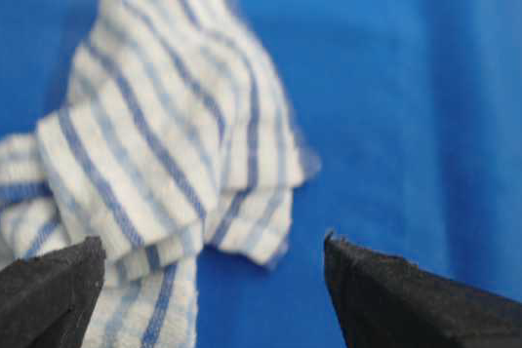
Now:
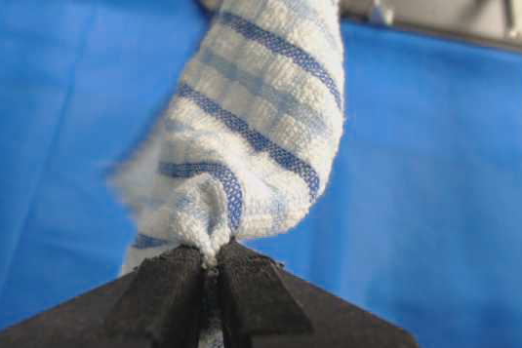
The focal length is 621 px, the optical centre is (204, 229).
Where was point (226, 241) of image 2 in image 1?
moved
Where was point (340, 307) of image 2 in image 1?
on the gripper
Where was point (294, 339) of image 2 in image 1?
on the gripper
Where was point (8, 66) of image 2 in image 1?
out of view
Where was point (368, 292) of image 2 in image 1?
out of view
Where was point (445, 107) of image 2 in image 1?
out of view
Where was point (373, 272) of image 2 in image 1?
out of view
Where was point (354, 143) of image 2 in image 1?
out of view
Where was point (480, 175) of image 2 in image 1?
out of view
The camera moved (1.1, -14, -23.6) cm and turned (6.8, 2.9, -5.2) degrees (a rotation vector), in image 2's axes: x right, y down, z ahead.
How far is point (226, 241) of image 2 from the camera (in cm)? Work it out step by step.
In image 1: it moved, so can't triangulate
Depth ≈ 14.9 cm
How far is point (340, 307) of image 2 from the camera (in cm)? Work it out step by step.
In image 1: it moves with the camera, so can't triangulate
Depth ≈ 10.4 cm
